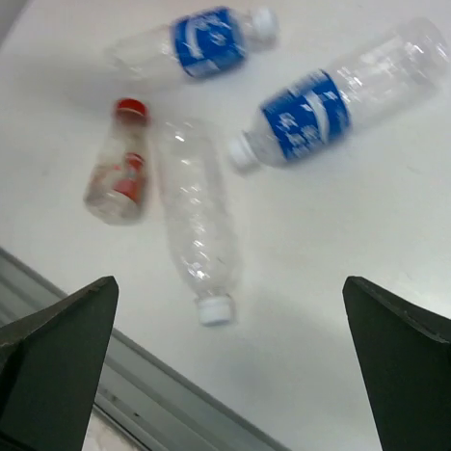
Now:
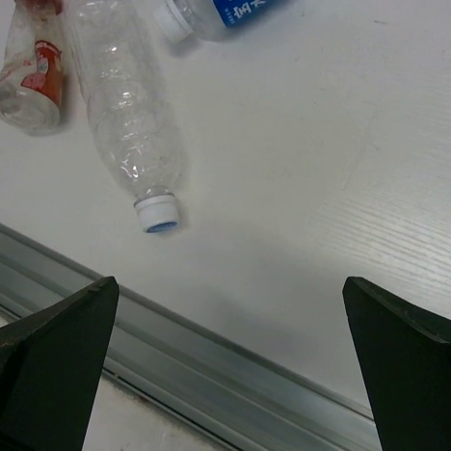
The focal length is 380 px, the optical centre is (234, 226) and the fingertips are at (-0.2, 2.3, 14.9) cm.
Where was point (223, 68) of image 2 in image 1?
[278, 191]
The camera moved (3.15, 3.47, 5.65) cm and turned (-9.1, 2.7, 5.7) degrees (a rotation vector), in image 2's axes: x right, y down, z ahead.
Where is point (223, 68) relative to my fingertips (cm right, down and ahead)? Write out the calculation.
Same point in image 1: (278, 191)
Lens distortion: small
With the camera's turn undone = (278, 191) rotated by (9.1, -2.7, -5.7) degrees = (254, 126)
Shift in y = 126 - 68 = 58 px
Pixels from centre = 126 - 226 = -100 px
Depth = (focal length · move down - pixels from centre · move ahead) / shift = (380 · 3.47 - (-100) · 5.65) / 58 = (1318.6 - (-565)) / 58 = 1883.6 / 58 = 32.5 cm
Right of the camera = (x - centre x) · depth / focal length = (223 - 234) · 32.5 / 380 = -0.9 cm
Down from the camera = (y - centre y) · depth / focal length = (68 - 226) · 32.5 / 380 = -13.5 cm
Offset = (right, down, depth) - fingertips = (-0.9, -13.5, 32.5) - (-0.2, 2.3, 14.9) = (-0.7, -15.8, 17.6) cm
Would closing now pinch that exact spot? no
